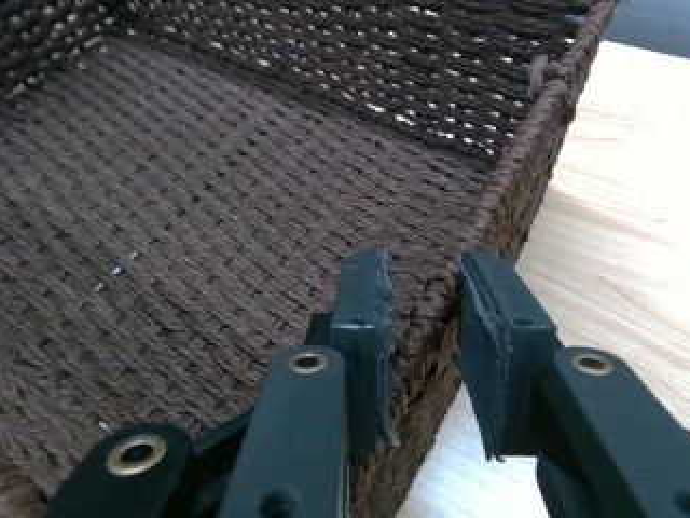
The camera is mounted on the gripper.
Assess if the surface at (9, 337) is at a larger distance from the camera than the surface at (656, 162). True or false?

False.

Now find how far the surface at (313, 128) is from the surface at (522, 257). I need it in m.

0.156

How far would I have to move to get from the surface at (535, 275) to the surface at (164, 344) in a straight line (m)?

0.190

Can you tell if the surface at (313, 128) is more than 0.7 m away from the camera? True or false?

False.

how far away is the surface at (535, 275) from the camera in this shot
I need it in m.

0.244

Checking: how far is the surface at (126, 44) from my camera right now (m)?

0.377

